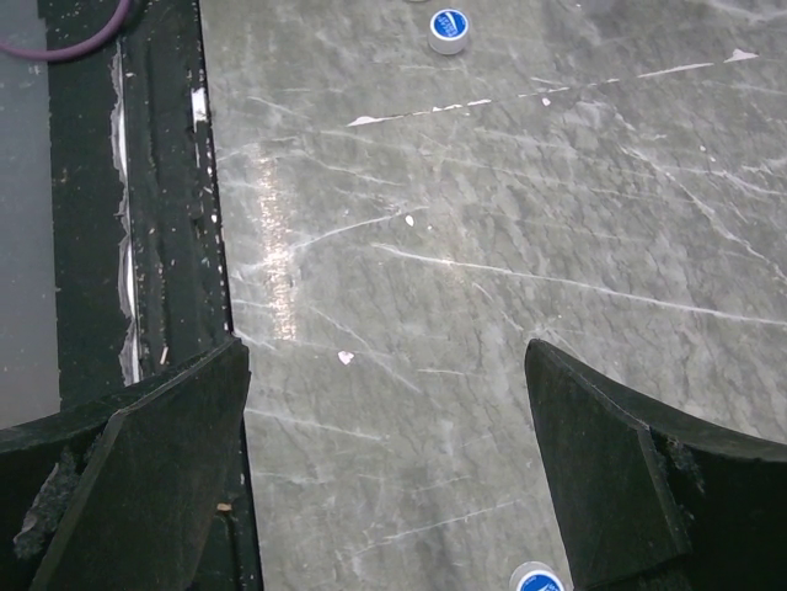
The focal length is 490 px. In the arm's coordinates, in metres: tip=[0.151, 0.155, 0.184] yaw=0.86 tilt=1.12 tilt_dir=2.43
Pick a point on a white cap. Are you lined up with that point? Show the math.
White cap: pixel (449, 25)
Where the gripper would land if it went straight down: (397, 387)
Offset right in the picture ≈ 0.039 m
Offset up in the picture ≈ 0.270 m
Picture right, in the arm's axes = (cos(yaw), sin(yaw)) = (cos(0.86), sin(0.86)) = (0.652, 0.758)
Picture up, in the arm's axes = (-sin(yaw), cos(yaw)) = (-0.758, 0.652)
Move = offset right · picture right + offset up · picture up = 0.039 · (0.652, 0.758) + 0.270 · (-0.758, 0.652) = (-0.179, 0.206) m
Goal = tip + move = (0.151, 0.155) + (-0.179, 0.206) = (-0.028, 0.361) m
Distance to move = √((-0.179)² + 0.206²) = 0.273 m
Lined up (within 0.02 m)? 0.273 ≥ 0.02, so no
